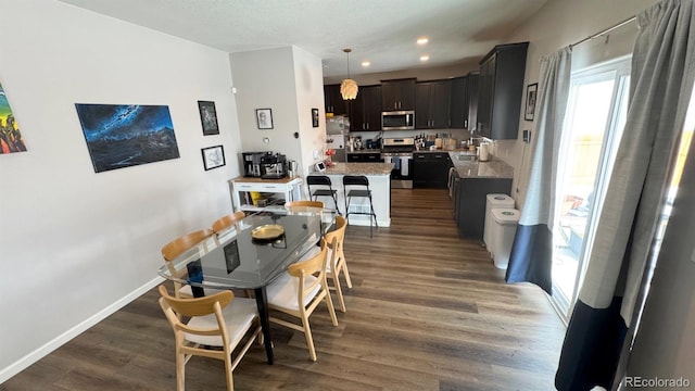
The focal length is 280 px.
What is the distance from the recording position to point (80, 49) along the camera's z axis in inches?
91.7

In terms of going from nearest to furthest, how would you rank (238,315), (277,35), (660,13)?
(660,13) < (238,315) < (277,35)

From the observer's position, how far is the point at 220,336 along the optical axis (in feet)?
5.36

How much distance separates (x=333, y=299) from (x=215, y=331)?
3.98 ft

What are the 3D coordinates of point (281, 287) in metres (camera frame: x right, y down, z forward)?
(-0.51, 0.71, 2.12)

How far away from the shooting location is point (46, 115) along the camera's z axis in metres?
2.12

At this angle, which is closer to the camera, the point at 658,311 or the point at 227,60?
the point at 658,311

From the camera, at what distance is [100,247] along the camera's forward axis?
8.25ft

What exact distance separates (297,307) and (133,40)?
3.01 m

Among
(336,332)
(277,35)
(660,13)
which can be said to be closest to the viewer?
(660,13)

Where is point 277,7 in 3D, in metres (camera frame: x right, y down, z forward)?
(-0.63, -1.69, 2.48)

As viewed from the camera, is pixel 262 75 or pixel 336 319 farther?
pixel 262 75

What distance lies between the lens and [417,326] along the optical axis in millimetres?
2234

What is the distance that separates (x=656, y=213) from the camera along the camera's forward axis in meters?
1.19

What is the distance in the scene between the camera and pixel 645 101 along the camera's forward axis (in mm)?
1220

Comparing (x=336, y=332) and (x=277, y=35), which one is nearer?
(x=336, y=332)

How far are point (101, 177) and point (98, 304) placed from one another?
1152 mm

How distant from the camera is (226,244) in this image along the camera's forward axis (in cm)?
233

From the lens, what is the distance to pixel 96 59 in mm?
2430

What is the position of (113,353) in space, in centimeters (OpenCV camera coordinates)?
(-180, 122, 213)

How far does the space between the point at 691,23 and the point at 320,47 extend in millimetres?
3625

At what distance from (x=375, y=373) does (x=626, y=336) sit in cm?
137

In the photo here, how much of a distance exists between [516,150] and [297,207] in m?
2.78
